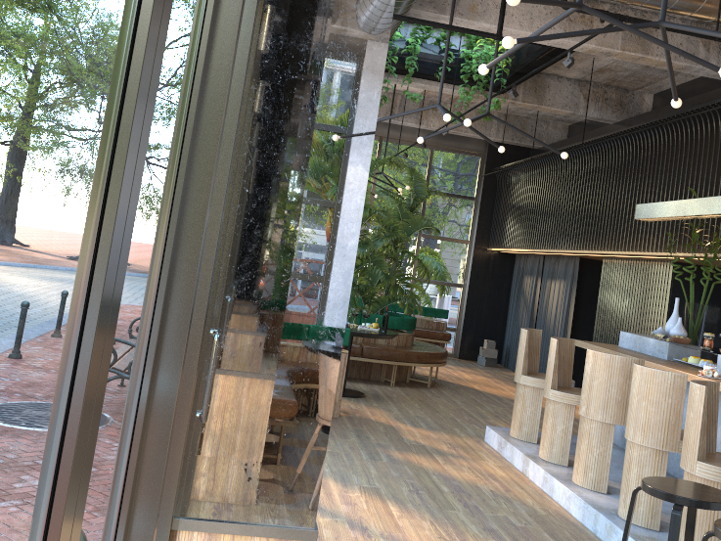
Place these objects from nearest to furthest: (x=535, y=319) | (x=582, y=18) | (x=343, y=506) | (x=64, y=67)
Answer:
1. (x=64, y=67)
2. (x=343, y=506)
3. (x=582, y=18)
4. (x=535, y=319)

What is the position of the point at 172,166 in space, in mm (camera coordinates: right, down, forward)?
(-308, -171, 1444)

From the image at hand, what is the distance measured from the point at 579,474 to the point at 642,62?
4.55 m

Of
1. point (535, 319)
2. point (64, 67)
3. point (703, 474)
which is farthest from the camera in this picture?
point (535, 319)

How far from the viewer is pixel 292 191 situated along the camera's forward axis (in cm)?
243

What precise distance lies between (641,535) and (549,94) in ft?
25.3

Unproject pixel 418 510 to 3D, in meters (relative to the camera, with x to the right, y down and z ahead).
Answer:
(0.38, 1.52, 5.69)

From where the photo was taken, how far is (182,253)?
1.62 m

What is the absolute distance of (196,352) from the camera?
7.70 feet

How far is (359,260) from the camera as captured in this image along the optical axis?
39.6 feet

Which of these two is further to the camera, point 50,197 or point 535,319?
point 535,319

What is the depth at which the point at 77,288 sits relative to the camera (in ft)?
2.64

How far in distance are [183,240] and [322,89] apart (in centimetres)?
96

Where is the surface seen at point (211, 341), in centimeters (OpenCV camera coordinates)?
(-40, 19, 242)

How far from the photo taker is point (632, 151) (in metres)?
10.1

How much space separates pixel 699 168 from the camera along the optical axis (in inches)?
335

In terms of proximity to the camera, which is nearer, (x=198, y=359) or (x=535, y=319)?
(x=198, y=359)

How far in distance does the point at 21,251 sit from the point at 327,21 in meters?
1.97

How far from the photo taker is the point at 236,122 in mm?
2339

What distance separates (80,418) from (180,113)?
0.68 m

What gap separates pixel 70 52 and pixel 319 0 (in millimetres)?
1907

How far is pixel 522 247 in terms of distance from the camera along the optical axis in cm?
1381

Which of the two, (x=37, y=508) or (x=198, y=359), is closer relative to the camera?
(x=37, y=508)
